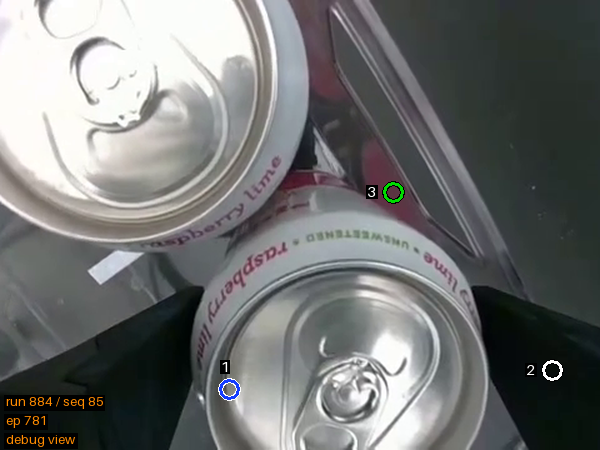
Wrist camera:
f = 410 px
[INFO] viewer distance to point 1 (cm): 8.7
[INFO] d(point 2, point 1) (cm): 6.4
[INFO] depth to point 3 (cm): 19.8
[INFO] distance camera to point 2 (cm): 7.6
